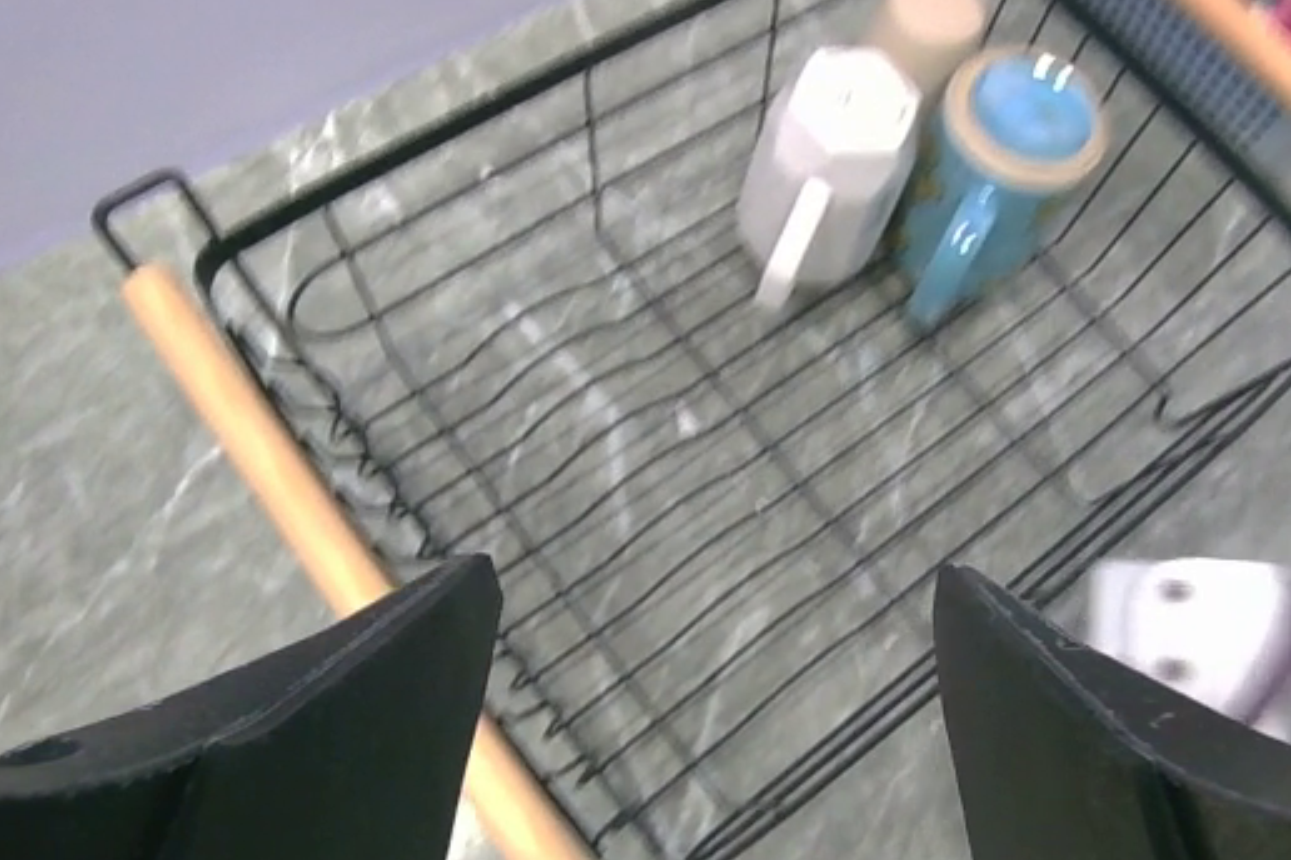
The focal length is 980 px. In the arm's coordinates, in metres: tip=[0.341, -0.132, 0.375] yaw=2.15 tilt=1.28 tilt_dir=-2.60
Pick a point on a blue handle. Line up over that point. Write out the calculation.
Blue handle: pixel (941, 283)
Going straight down, the gripper lands at: (645, 783)
Gap right in the picture ≈ 0.134 m
Gap up in the picture ≈ 0.237 m
Picture right, in the arm's axes = (cos(yaw), sin(yaw)) = (cos(2.15), sin(2.15)) = (-0.547, 0.837)
Picture up, in the arm's axes = (-sin(yaw), cos(yaw)) = (-0.837, -0.547)
Move = gap right · picture right + gap up · picture up = 0.134 · (-0.547, 0.837) + 0.237 · (-0.837, -0.547) = (-0.272, -0.017) m
Target = tip + move = (0.341, -0.132) + (-0.272, -0.017) = (0.069, -0.149) m
Length of the move = √((-0.272)² + (-0.017)²) = 0.273 m
Lined up to begin with (within 0.02 m)? 0.273 ≥ 0.02, so no
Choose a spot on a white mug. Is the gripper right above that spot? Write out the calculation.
White mug: pixel (836, 148)
Going straight down, the gripper lands at: (645, 783)
Gap right in the picture ≈ 0.071 m
Gap up in the picture ≈ 0.277 m
Picture right, in the arm's axes = (cos(yaw), sin(yaw)) = (cos(2.15), sin(2.15)) = (-0.547, 0.837)
Picture up, in the arm's axes = (-sin(yaw), cos(yaw)) = (-0.837, -0.547)
Move = gap right · picture right + gap up · picture up = 0.071 · (-0.547, 0.837) + 0.277 · (-0.837, -0.547) = (-0.271, -0.092) m
Target = tip + move = (0.341, -0.132) + (-0.271, -0.092) = (0.070, -0.224) m
Length of the move = √((-0.271)² + (-0.092)²) = 0.286 m
Lined up (within 0.02 m)? 0.286 ≥ 0.02, so no
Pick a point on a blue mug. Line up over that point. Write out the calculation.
Blue mug: pixel (1014, 136)
Going straight down, the gripper lands at: (645, 783)
Gap right in the picture ≈ 0.157 m
Gap up in the picture ≈ 0.290 m
Picture right, in the arm's axes = (cos(yaw), sin(yaw)) = (cos(2.15), sin(2.15)) = (-0.547, 0.837)
Picture up, in the arm's axes = (-sin(yaw), cos(yaw)) = (-0.837, -0.547)
Move = gap right · picture right + gap up · picture up = 0.157 · (-0.547, 0.837) + 0.290 · (-0.837, -0.547) = (-0.329, -0.027) m
Target = tip + move = (0.341, -0.132) + (-0.329, -0.027) = (0.012, -0.159) m
Length of the move = √((-0.329)² + (-0.027)²) = 0.330 m
Lined up to begin with (within 0.02 m)? 0.330 ≥ 0.02, so no
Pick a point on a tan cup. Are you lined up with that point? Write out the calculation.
Tan cup: pixel (931, 21)
Going straight down, the gripper lands at: (645, 783)
Gap right in the picture ≈ 0.124 m
Gap up in the picture ≈ 0.366 m
Picture right, in the arm's axes = (cos(yaw), sin(yaw)) = (cos(2.15), sin(2.15)) = (-0.547, 0.837)
Picture up, in the arm's axes = (-sin(yaw), cos(yaw)) = (-0.837, -0.547)
Move = gap right · picture right + gap up · picture up = 0.124 · (-0.547, 0.837) + 0.366 · (-0.837, -0.547) = (-0.374, -0.096) m
Target = tip + move = (0.341, -0.132) + (-0.374, -0.096) = (-0.033, -0.228) m
Length of the move = √((-0.374)² + (-0.096)²) = 0.386 m
Lined up (within 0.02 m)? 0.386 ≥ 0.02, so no
